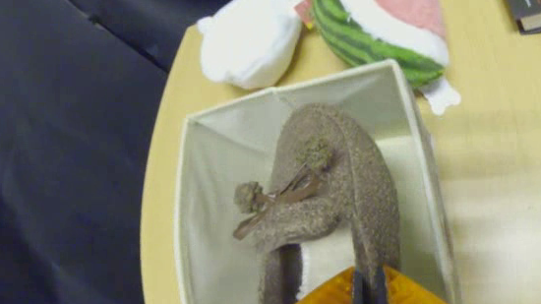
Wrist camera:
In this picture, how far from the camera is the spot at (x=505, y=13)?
Roughly 30.5 centimeters.
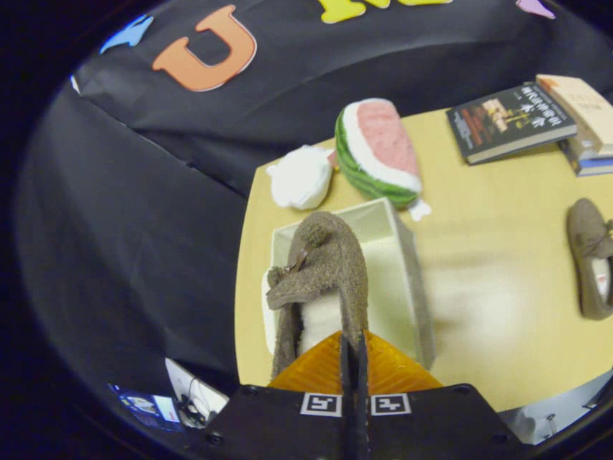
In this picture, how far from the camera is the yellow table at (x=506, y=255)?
Roughly 27.5 centimeters.
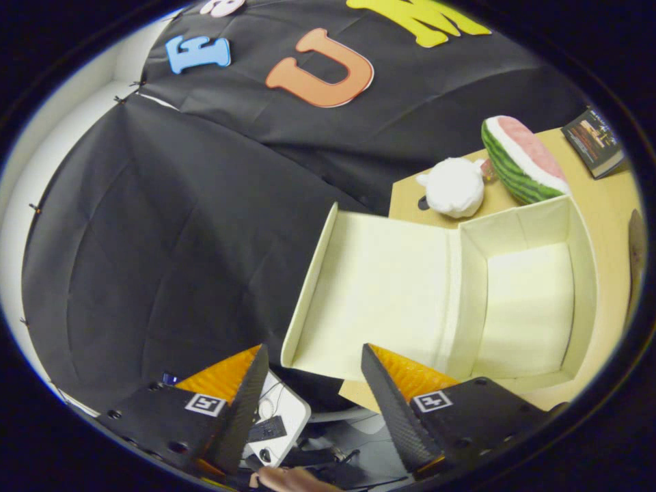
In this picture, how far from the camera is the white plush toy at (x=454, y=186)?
Roughly 41.0 centimeters.
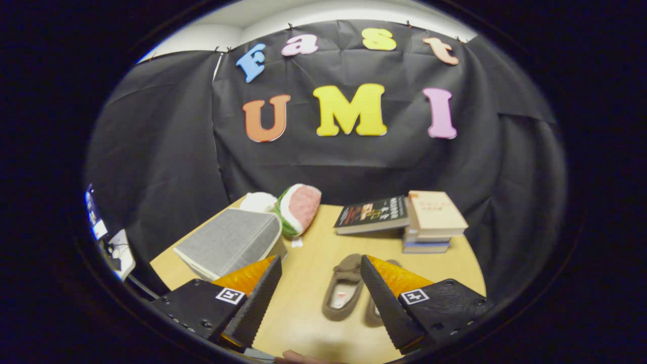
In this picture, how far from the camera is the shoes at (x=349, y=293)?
Roughly 32.1 centimeters.
